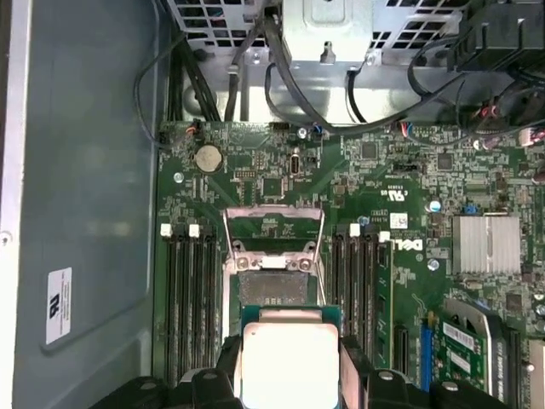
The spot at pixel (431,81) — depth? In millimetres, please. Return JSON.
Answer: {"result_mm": 275}
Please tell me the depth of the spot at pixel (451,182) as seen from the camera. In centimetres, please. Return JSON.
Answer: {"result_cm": 25.7}
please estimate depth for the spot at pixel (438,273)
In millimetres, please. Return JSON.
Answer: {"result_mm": 254}
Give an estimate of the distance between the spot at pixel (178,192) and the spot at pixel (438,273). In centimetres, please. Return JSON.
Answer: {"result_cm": 20.7}
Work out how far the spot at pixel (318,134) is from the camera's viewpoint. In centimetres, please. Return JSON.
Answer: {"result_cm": 25.4}
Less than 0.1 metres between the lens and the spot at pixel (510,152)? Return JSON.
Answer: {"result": false}
